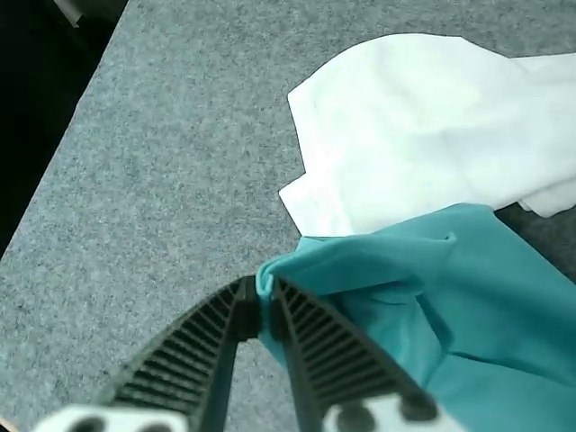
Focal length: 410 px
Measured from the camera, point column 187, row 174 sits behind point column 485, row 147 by 10 cm.
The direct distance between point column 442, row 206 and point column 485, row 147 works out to 4 cm.
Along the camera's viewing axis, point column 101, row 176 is 36 cm out.
